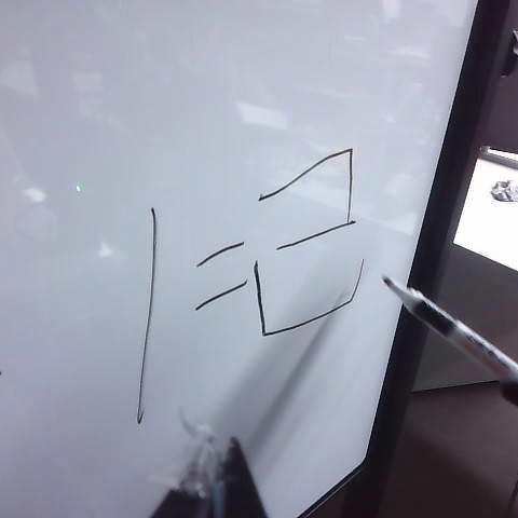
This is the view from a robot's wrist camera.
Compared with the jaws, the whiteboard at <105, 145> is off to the left.
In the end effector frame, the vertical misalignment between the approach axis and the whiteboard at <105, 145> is 2.3 cm up.
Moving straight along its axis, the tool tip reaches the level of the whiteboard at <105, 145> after 13.2 cm.
